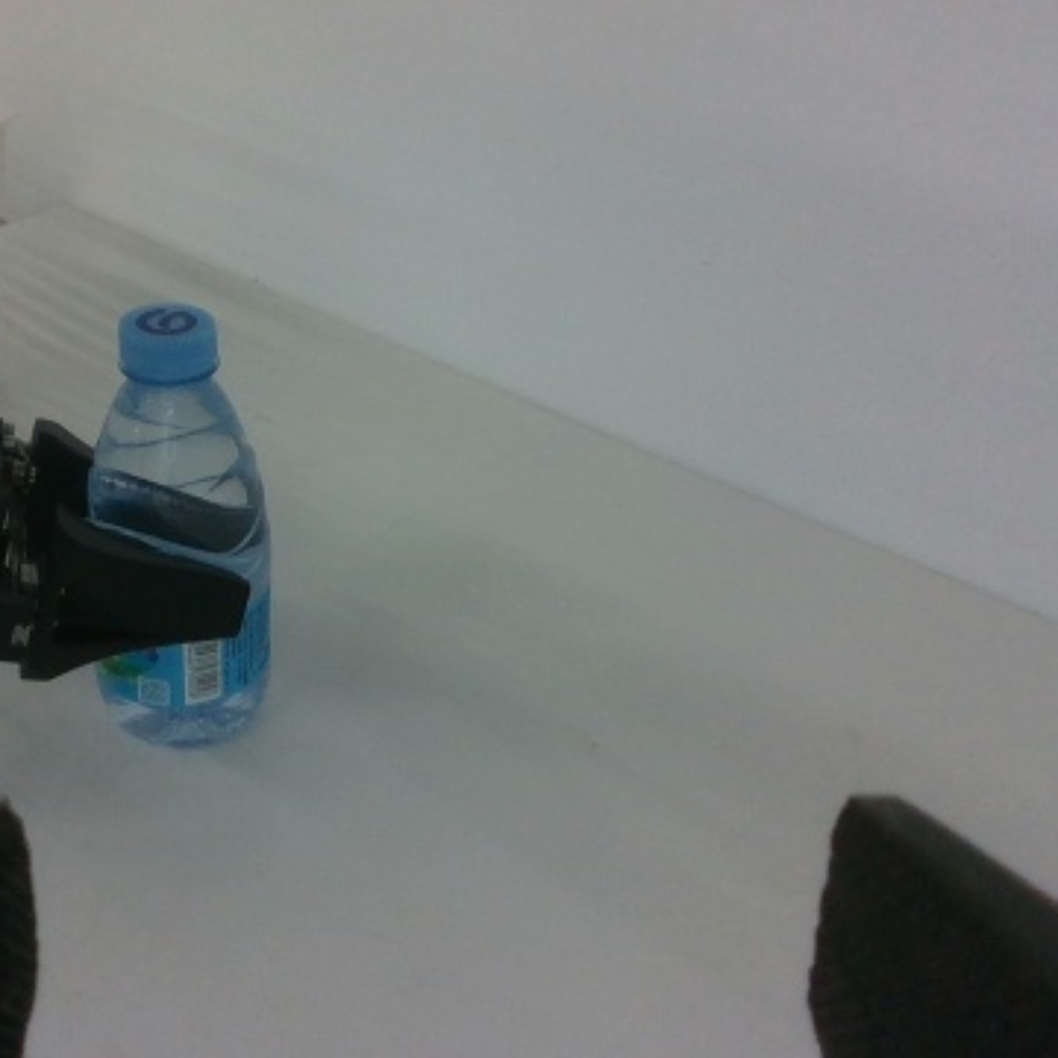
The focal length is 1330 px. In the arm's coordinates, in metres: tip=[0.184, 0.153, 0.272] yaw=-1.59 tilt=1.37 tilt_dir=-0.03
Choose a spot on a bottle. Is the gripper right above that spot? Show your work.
Bottle: at (183, 530)
Spot straight below the gripper: below the image
Offset right in the image ≈ -0.060 m
Offset up in the image ≈ 0.293 m
Image right, in the arm's axes = (cos(yaw), sin(yaw)) = (cos(-1.59), sin(-1.59)) = (-0.019, -1.000)
Image up, in the arm's axes = (-sin(yaw), cos(yaw)) = (1.000, -0.019)
Move = offset right · image right + offset up · image up = -0.060 · (-0.019, -1.000) + 0.293 · (1.000, -0.019) = (0.294, 0.054) m
New position = tip + move = (0.184, 0.153) + (0.294, 0.054) = (0.478, 0.207) m
Length of the move = √(0.294² + 0.054²) = 0.299 m
Lined up (within 0.02 m)? 0.299 ≥ 0.02, so no
